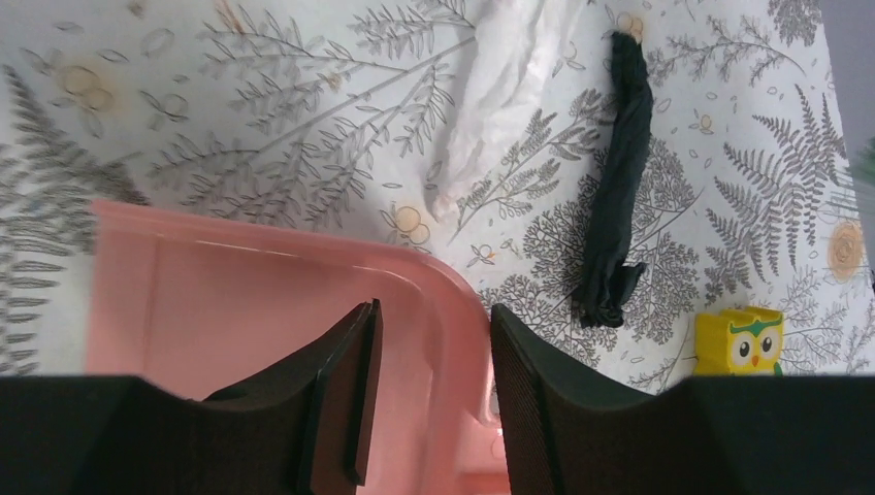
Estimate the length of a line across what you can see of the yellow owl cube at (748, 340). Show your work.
Physical size ≈ 5.0 cm
Edges: (695, 340), (782, 340)
Size in pixels = 782 - 695 = 87 px
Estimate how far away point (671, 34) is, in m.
0.219
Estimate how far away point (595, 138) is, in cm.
20.5
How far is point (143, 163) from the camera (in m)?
0.136
